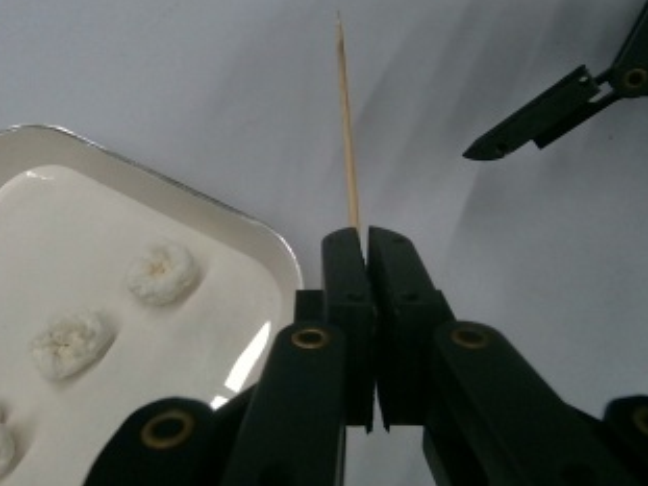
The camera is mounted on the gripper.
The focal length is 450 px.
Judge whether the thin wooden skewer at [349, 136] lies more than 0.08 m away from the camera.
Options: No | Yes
Yes
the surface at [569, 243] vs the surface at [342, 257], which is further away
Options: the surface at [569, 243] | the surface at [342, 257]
the surface at [569, 243]
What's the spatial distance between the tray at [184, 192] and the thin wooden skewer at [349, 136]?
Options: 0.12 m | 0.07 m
0.07 m
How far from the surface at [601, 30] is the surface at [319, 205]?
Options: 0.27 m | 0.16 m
0.16 m
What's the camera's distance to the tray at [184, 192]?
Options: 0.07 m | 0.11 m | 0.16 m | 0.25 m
0.16 m
